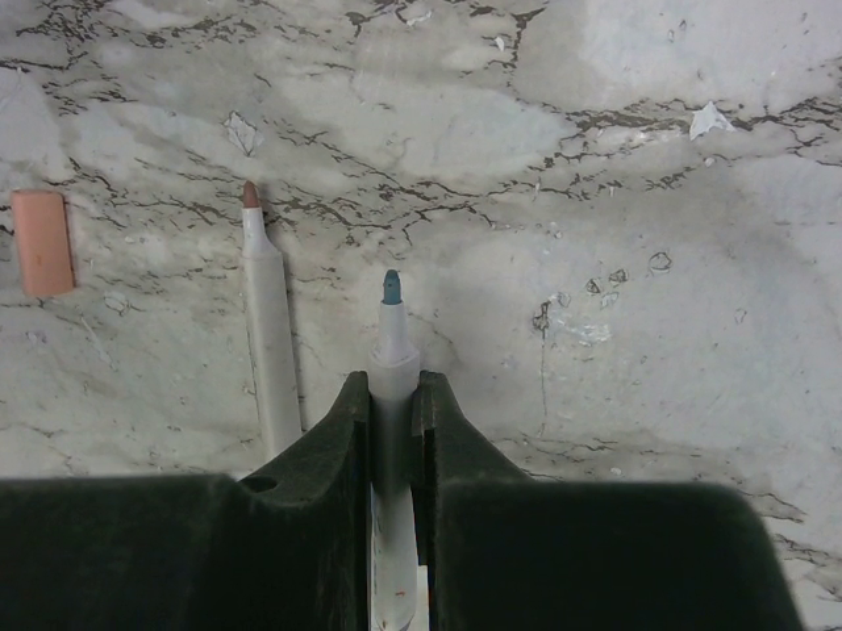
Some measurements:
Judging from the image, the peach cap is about 31 mm long.
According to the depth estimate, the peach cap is 149 mm from the camera.
